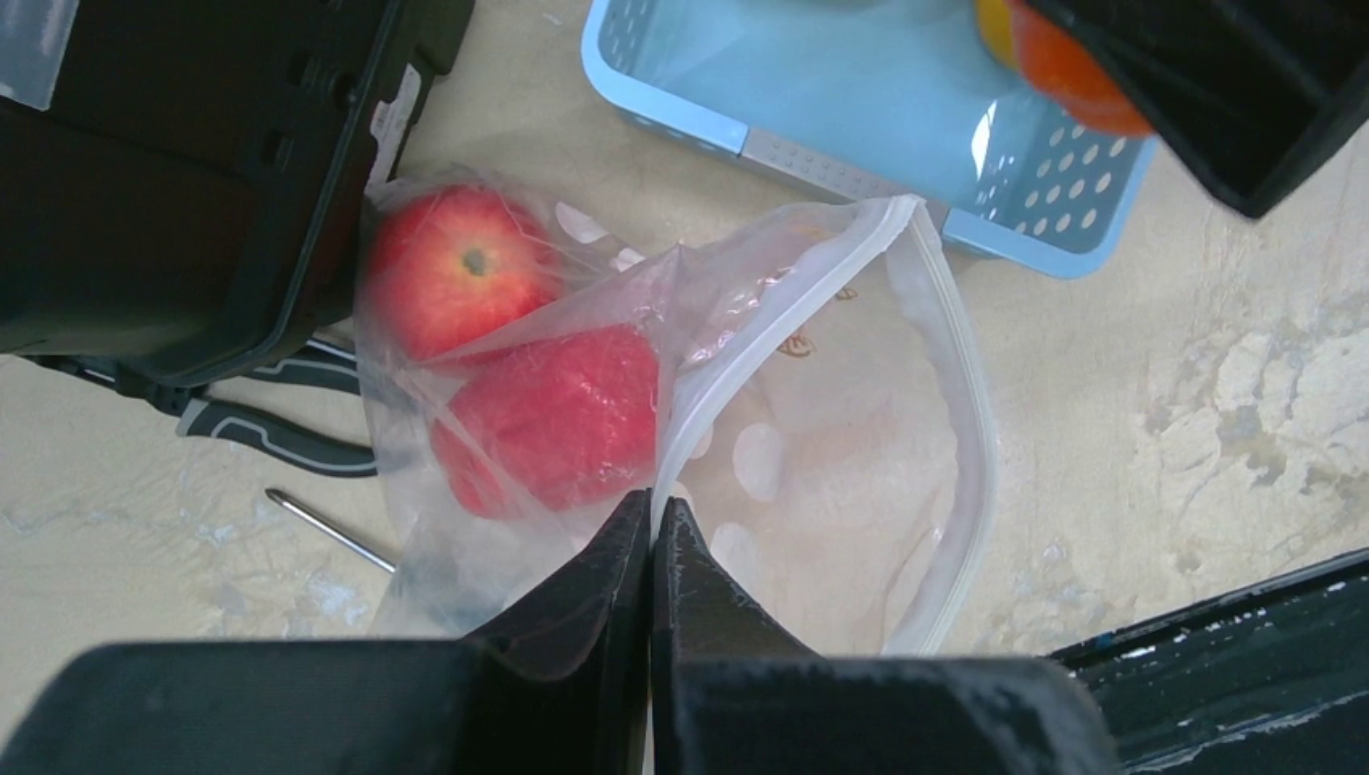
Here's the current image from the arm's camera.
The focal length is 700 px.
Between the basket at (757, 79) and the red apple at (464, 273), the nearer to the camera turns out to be the red apple.
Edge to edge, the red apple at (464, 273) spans 2.7 inches.
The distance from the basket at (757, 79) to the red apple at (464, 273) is 6.6 inches.
